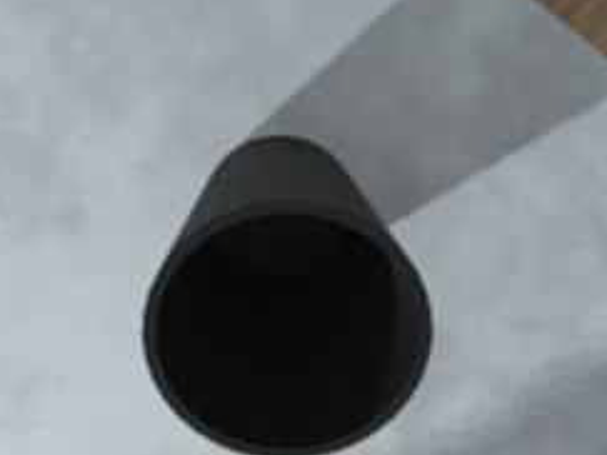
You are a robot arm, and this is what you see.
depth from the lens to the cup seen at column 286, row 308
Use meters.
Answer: around 0.293 meters
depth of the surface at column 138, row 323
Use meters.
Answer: around 0.317 meters
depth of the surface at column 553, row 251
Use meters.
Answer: around 0.314 meters
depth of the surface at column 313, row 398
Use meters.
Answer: around 0.257 meters
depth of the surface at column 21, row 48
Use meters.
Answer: around 0.283 meters
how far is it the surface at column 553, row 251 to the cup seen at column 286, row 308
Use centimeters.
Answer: around 8.4 centimeters
